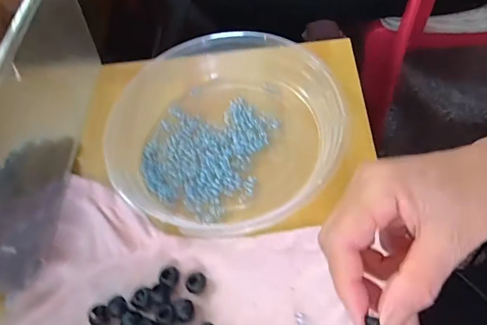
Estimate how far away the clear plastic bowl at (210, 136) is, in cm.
36.1
